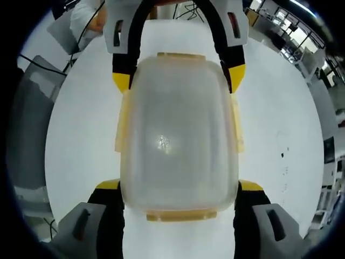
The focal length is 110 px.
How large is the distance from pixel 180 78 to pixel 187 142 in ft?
0.26

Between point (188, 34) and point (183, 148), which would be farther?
point (188, 34)

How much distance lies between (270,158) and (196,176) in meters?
0.18

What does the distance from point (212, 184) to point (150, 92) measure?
12.5cm

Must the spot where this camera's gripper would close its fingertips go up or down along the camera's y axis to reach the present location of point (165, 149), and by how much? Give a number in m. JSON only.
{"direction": "up", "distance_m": 0.037}

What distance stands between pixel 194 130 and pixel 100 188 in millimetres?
110

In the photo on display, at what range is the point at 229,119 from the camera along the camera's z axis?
4.98 inches

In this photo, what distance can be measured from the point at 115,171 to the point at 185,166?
116 mm

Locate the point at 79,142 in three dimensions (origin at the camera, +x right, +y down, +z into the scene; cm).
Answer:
(-18.6, 2.1, 15.8)

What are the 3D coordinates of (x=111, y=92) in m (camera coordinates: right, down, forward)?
(-0.126, -0.075, 0.185)

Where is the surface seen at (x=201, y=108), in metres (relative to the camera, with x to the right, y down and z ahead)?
(0.028, -0.026, 0.128)

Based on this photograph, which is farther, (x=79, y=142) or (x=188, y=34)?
(x=188, y=34)

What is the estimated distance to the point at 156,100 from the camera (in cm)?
12.7

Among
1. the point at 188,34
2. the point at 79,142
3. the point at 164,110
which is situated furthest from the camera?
the point at 188,34

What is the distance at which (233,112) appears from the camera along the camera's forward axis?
0.13 meters

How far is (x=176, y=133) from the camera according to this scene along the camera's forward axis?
4.76 inches

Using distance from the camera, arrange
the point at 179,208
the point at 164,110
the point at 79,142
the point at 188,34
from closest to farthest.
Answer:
1. the point at 179,208
2. the point at 164,110
3. the point at 79,142
4. the point at 188,34

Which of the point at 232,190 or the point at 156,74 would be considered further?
the point at 156,74

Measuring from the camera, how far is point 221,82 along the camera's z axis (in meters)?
0.14

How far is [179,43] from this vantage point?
23.4 centimetres

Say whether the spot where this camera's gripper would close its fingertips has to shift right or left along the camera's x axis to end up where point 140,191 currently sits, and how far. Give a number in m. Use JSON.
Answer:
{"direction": "left", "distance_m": 0.048}

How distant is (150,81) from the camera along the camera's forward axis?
0.13 m

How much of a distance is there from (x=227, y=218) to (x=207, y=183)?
0.12 metres

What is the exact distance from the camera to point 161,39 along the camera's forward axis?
23.7cm

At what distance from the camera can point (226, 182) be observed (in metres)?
0.11

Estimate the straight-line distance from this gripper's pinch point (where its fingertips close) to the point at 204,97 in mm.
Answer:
99

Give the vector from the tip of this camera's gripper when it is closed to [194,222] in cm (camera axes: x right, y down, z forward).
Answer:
(1.7, 9.2, 1.2)
